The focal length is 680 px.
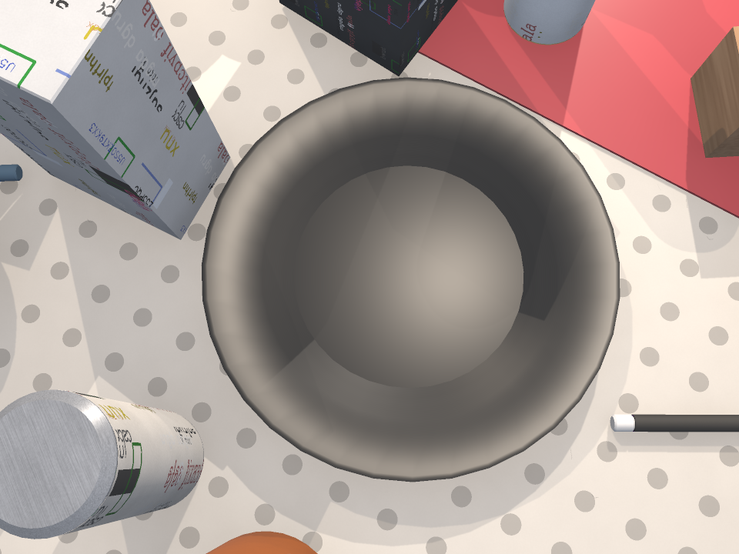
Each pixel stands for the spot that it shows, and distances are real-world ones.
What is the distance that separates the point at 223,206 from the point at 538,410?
208mm

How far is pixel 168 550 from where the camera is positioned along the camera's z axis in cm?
36.4

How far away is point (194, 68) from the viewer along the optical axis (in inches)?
17.18

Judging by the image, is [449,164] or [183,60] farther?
[183,60]

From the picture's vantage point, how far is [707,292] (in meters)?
0.39

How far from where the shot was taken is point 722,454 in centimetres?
37.1

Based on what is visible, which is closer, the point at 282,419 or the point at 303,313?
the point at 282,419

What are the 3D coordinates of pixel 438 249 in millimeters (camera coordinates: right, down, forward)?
(40, -16, 399)

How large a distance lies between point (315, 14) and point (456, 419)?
26.2 centimetres

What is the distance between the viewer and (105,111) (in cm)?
28.1

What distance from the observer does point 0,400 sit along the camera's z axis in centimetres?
38.6

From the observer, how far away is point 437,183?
40.9 centimetres

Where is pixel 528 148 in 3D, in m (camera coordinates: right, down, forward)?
(0.093, -0.075, 0.400)

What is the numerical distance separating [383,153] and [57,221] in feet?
0.66

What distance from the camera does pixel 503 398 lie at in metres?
0.37

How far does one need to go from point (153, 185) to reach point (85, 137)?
0.07 m

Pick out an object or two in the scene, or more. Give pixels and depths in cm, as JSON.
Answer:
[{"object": "plate", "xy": [410, 279], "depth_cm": 39.5}]

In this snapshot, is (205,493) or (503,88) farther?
(503,88)
